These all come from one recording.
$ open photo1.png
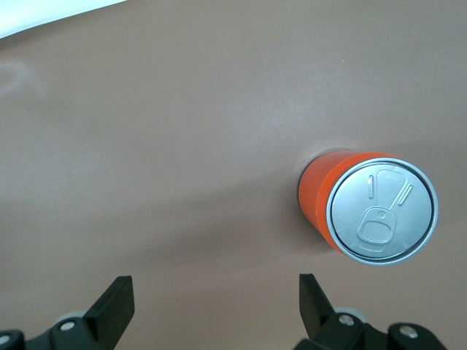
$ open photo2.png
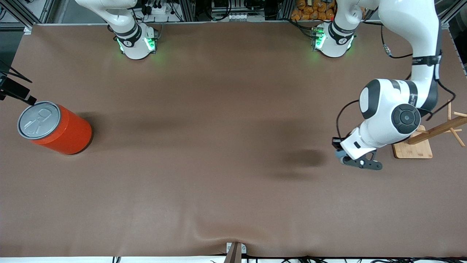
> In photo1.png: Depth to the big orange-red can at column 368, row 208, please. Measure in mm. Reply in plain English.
I'd say 423mm.
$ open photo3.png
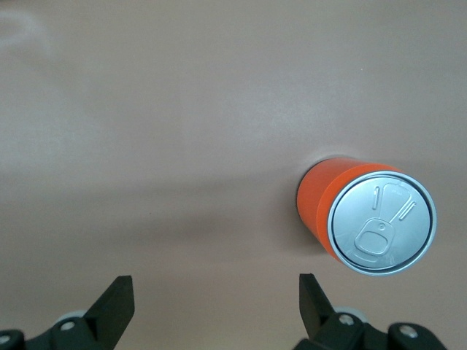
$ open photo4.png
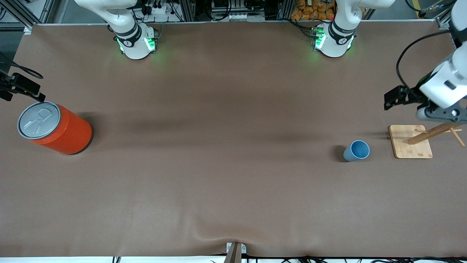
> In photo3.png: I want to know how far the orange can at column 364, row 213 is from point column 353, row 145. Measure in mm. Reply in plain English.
Estimated: 230mm.
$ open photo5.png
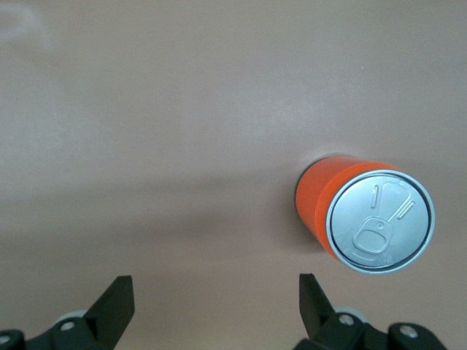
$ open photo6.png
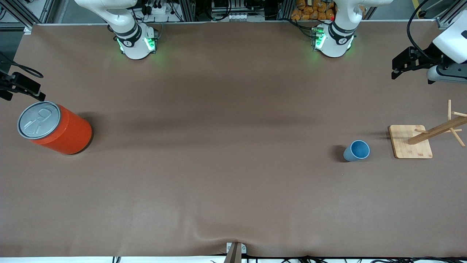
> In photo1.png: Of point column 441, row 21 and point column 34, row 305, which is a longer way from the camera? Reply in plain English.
The farther one is point column 34, row 305.
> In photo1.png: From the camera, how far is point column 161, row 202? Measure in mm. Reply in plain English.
Its depth is about 650mm.
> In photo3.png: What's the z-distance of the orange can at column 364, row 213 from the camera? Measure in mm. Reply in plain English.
The depth is 429mm.
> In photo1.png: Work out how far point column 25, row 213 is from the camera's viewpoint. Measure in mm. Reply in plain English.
I'd say 672mm.
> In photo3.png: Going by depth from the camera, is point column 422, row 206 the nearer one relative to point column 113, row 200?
yes
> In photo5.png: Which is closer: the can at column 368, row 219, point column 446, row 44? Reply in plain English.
The can at column 368, row 219 is nearer the lens.
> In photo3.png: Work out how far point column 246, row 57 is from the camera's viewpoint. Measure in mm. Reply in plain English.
Looks like 598mm.
